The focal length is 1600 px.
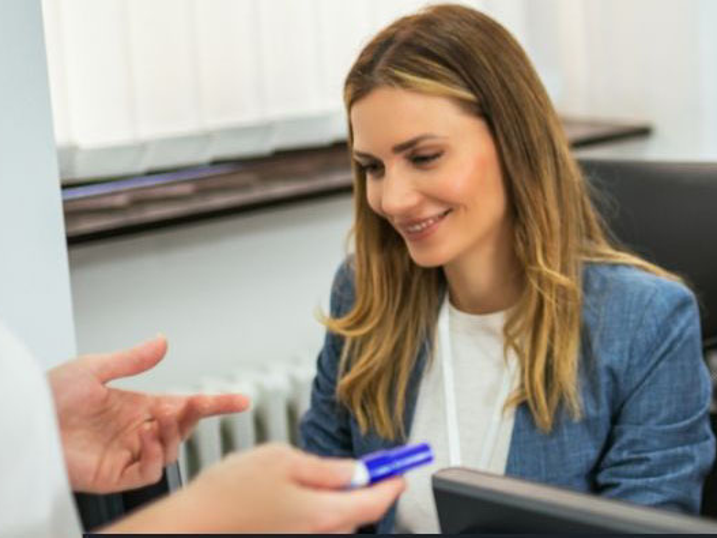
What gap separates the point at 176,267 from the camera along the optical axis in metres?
3.03

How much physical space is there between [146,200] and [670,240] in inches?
40.9

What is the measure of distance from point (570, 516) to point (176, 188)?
7.01 ft

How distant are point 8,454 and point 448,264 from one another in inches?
42.1

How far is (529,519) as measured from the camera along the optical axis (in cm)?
100

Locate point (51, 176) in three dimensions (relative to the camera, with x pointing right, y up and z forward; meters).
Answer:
(-0.32, 0.10, 1.68)

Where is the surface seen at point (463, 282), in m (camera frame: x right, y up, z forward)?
(0.13, -0.02, 2.06)

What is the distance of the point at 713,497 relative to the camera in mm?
2315

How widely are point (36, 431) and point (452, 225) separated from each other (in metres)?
0.97

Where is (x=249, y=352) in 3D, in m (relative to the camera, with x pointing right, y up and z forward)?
(-0.21, -0.16, 3.19)

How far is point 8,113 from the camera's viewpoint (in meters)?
1.64

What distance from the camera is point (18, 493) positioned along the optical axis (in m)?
1.06

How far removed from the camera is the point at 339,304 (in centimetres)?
219

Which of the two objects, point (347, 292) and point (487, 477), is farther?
point (347, 292)

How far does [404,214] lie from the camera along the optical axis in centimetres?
198

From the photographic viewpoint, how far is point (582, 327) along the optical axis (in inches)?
77.3

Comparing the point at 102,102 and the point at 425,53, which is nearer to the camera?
the point at 425,53

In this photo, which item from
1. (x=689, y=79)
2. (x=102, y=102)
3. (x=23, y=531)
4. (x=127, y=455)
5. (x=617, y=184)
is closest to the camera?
(x=23, y=531)

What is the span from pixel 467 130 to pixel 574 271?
0.22 m

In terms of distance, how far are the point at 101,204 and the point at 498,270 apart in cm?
105

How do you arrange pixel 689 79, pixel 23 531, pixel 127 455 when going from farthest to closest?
pixel 689 79, pixel 127 455, pixel 23 531

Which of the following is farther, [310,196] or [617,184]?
[310,196]

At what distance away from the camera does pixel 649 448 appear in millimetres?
1902
